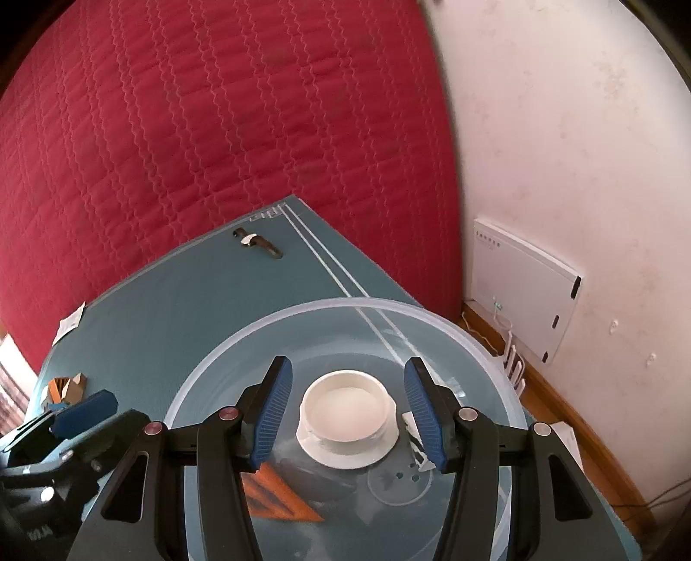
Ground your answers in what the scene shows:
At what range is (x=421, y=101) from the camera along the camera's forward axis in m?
0.556

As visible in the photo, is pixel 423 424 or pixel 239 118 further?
pixel 239 118

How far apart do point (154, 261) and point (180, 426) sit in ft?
1.696

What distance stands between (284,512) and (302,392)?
9.1cm

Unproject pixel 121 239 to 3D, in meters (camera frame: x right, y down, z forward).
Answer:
(-0.537, -0.130, 0.458)

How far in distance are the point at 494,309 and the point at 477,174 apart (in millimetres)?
466

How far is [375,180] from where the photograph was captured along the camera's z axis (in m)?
0.635

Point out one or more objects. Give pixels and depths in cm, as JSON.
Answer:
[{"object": "orange block", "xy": [277, 492], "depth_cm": 12.5}, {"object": "white box", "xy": [523, 298], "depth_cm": 68.7}, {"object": "bowl", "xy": [268, 328], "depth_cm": 20.4}]

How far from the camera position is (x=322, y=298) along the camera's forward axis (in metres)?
0.271

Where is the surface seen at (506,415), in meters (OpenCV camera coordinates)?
(0.083, 0.063, 0.111)

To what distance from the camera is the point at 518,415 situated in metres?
0.108

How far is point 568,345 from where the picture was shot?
0.557 meters

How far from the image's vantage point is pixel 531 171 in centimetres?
48.5

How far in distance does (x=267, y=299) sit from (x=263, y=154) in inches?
15.42

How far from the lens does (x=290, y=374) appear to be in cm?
12.1

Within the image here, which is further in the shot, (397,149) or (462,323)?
(462,323)

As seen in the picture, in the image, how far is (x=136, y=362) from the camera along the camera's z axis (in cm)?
25.0

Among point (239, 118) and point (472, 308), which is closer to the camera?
point (239, 118)
